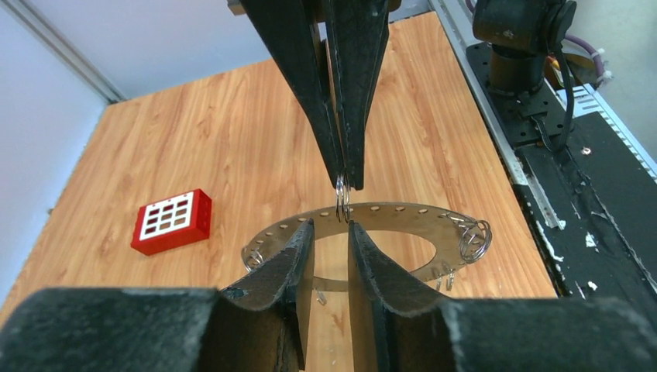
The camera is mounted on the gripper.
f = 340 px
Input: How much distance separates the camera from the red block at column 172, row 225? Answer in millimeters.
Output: 430 mm.
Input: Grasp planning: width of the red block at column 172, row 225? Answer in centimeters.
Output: The red block at column 172, row 225: about 7.0 cm.
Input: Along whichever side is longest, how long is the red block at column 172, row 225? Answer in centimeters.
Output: My estimate is 10.4 cm.
